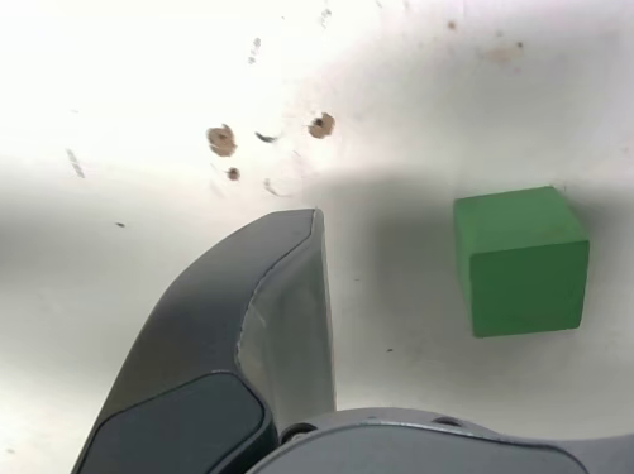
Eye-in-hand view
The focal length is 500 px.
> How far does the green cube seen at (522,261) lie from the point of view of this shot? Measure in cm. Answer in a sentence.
The depth is 16.8 cm.
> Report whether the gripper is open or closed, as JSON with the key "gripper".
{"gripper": "open"}
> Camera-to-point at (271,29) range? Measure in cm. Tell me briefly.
17.3 cm from the camera.
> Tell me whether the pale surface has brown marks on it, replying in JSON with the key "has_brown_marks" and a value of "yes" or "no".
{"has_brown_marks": "yes"}
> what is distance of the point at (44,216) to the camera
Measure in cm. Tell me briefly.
Depth: 22.1 cm.
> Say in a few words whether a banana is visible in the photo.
No, there's no banana.
